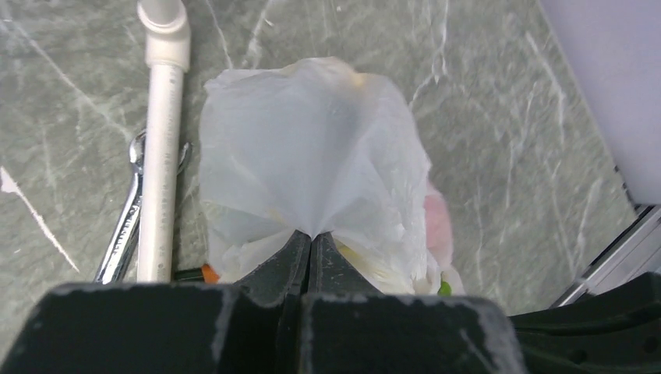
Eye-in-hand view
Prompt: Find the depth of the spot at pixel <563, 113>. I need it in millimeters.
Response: Approximately 444 millimeters.

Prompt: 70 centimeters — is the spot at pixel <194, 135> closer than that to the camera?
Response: Yes.

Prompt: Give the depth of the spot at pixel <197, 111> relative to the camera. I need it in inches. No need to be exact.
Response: Close to 12 inches.

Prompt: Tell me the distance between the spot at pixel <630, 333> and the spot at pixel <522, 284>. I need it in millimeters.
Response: Roughly 278 millimeters in a straight line.

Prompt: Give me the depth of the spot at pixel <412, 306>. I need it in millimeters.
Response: It's 33 millimeters away.

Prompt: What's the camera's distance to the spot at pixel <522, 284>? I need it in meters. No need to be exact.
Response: It's roughly 0.41 meters from the lens.

